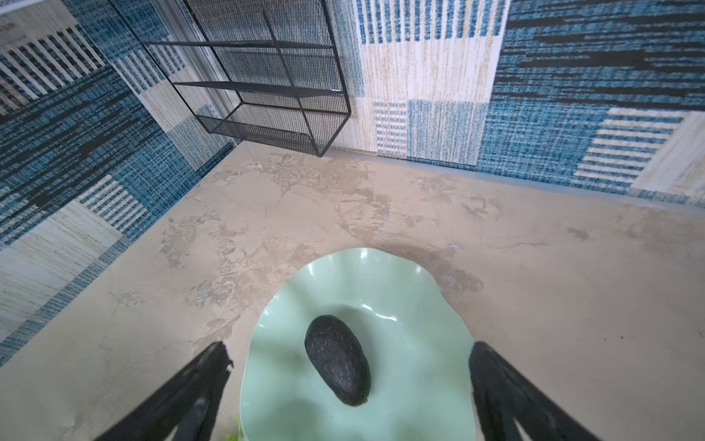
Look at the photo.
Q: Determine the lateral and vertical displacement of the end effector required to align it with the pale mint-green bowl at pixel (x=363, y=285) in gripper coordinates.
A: right 0.02 m / down 0.13 m
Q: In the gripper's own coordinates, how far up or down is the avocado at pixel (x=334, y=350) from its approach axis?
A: down 0.14 m
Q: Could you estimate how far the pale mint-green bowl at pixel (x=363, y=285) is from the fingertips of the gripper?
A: roughly 0.22 m
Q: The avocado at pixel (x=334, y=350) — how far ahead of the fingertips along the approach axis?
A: roughly 0.11 m
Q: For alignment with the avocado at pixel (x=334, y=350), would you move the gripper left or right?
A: left
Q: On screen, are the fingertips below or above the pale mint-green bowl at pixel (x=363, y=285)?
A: below
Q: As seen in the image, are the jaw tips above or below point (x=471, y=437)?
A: above
